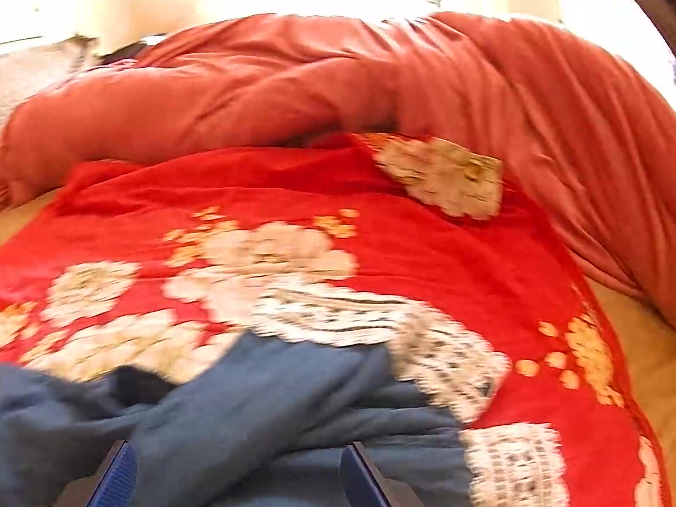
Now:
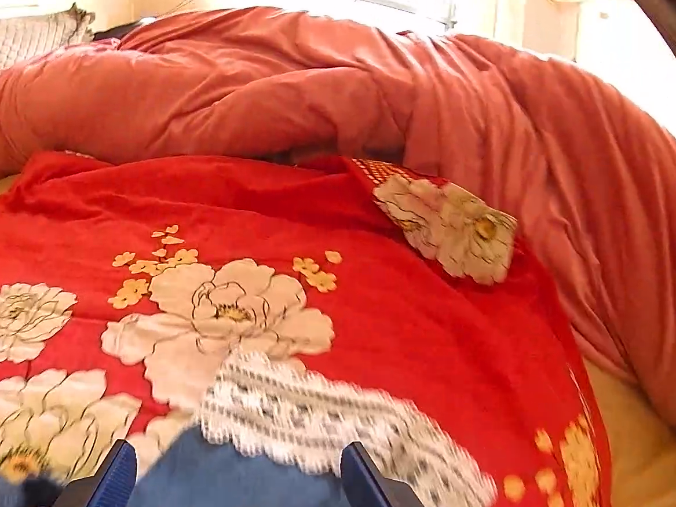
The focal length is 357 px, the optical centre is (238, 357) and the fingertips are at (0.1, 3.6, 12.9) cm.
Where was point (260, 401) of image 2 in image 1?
[299, 309]
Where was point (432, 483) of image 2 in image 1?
[448, 353]
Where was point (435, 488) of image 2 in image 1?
[450, 356]
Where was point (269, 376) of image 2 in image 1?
[304, 291]
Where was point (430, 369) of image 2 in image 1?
[441, 285]
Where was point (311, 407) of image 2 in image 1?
[341, 308]
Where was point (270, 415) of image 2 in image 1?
[309, 315]
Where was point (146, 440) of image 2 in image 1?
[209, 349]
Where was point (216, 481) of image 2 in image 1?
[268, 359]
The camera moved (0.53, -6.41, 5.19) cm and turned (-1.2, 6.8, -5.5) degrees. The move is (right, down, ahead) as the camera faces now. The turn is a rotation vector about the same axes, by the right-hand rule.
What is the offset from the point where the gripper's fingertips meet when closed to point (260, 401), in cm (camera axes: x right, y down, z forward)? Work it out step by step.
Match in image 1: (299, 309)
Lens distortion: small
Corrected for the turn = (299, 309) rotated by (1.2, -6.8, 5.5) degrees = (261, 306)
Disparity in y = 306 - 401 = -95 px
Pixels from centre = 306 - 357 = -51 px
Depth = (focal length * move down - pixels from centre * move ahead) / disparity = (357 * (-6.41) - (-51) * 5.19) / (-95) = (-2288.37 - (-264.69)) / (-95) = -2023.68 / (-95) = 21.3 cm
Right of the camera = (x - centre x) * depth / focal length = (260 - 238) * 21.3 / 357 = 1.3 cm
Down from the camera = (y - centre y) * depth / focal length = (401 - 357) * 21.3 / 357 = 2.6 cm
From the fingertips = (right, down, depth) - fingertips = (1.3, 2.6, 21.3) - (0.1, 3.6, 12.9) = (1.2, -1.0, 8.4) cm
Is that point where the fingertips would close? no
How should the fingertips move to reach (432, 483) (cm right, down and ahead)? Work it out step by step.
Match in image 1: (448, 353)
Lens distortion: too large to triangulate
Depth by eye: about 17.4 cm
Right of the camera: about 11.2 cm
Down from the camera: about 7.2 cm
From the fingertips = (right, down, depth) - fingertips = (11.2, 7.2, 17.4) - (0.1, 3.6, 12.9) = (11.1, 3.6, 4.5) cm
Is that point where the fingertips would close? no
